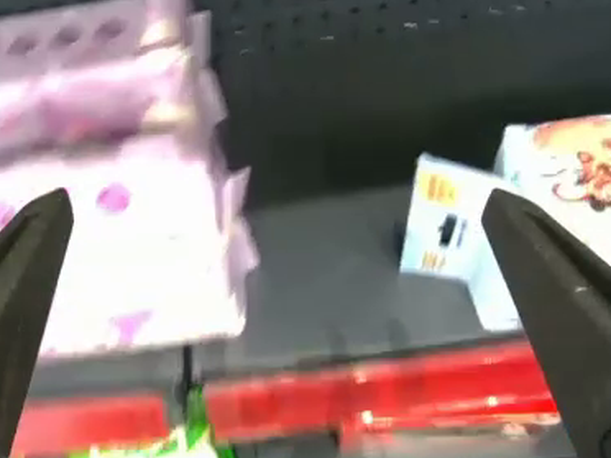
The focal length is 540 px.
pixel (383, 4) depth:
473 millimeters
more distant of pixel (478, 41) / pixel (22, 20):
Pixel (478, 41)
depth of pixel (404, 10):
481 millimeters
